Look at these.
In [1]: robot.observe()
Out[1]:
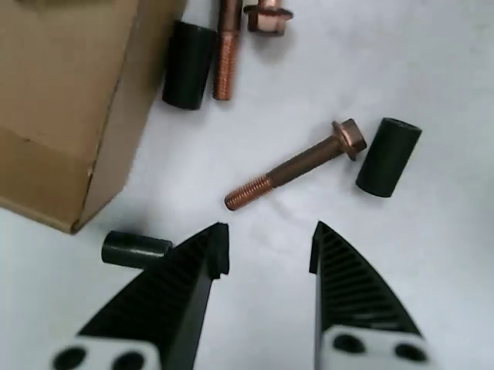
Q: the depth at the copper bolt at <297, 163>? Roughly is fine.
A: Approx. 177 mm.
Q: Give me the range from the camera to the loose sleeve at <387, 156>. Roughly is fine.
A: Approx. 166 mm.
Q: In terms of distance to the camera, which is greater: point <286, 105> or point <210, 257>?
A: Point <286, 105>.
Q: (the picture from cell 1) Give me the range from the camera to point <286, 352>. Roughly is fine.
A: Approx. 235 mm.
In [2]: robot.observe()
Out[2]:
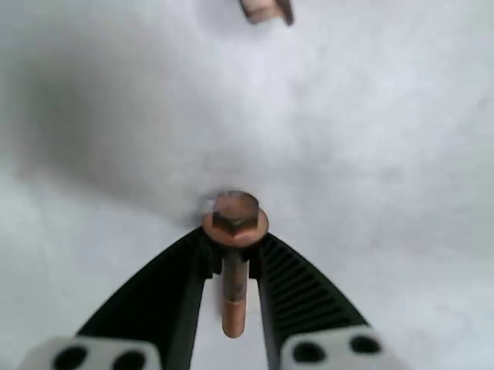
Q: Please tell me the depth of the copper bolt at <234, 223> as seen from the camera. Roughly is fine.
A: Approx. 116 mm.
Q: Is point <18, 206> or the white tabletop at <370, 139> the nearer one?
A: The white tabletop at <370, 139>.
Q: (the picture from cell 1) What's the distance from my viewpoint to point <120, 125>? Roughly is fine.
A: Approx. 155 mm.
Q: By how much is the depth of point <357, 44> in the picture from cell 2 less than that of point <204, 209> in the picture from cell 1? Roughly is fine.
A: 100 mm.
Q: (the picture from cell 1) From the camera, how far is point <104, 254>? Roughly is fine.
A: Approx. 188 mm.
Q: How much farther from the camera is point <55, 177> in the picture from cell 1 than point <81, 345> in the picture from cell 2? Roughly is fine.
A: 86 mm.
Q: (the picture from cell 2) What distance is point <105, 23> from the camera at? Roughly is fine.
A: Approx. 106 mm.
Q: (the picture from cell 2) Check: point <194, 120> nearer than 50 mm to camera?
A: No.
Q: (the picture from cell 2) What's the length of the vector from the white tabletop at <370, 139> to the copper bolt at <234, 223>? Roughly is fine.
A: Approx. 55 mm.
